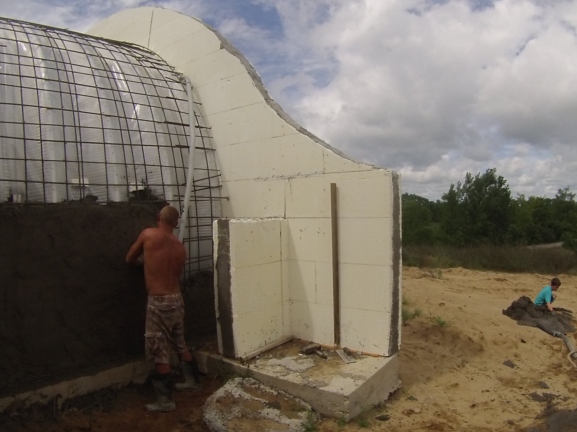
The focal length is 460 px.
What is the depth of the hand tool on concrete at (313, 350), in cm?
510.9
